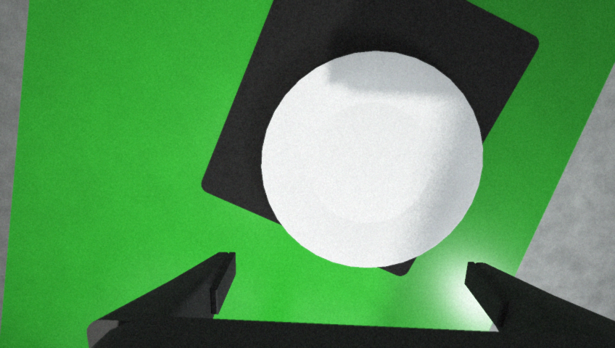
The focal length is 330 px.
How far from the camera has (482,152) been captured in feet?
1.293

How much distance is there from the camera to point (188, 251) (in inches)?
17.75

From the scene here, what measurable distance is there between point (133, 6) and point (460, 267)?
519 millimetres

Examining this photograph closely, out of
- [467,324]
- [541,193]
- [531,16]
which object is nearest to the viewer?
[531,16]

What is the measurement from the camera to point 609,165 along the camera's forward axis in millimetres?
1029

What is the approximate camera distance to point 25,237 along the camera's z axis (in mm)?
452

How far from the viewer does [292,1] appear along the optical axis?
37.9 cm

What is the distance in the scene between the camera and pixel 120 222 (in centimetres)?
44.4

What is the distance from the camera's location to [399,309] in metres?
0.463

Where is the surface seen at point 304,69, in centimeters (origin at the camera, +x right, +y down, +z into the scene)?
(-0.3, -12.4, 39.5)

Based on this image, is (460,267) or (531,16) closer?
(531,16)

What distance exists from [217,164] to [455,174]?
11.61 inches

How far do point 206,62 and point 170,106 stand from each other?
0.229 feet

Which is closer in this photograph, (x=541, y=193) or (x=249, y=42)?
(x=249, y=42)

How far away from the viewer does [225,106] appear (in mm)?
407

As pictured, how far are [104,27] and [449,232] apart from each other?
1.580 feet

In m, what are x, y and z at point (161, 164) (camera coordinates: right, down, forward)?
(-0.186, -0.012, 0.425)
